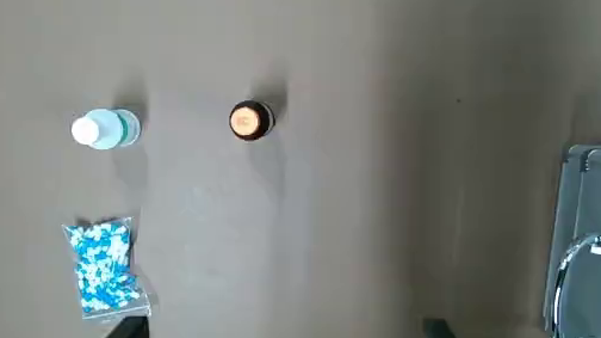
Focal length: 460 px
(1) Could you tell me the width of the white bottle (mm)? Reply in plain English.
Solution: Width-wise, the white bottle comes in at 44 millimeters.
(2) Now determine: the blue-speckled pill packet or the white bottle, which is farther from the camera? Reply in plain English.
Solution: Measured from the camera, the farther of the blue-speckled pill packet and the white bottle is the blue-speckled pill packet.
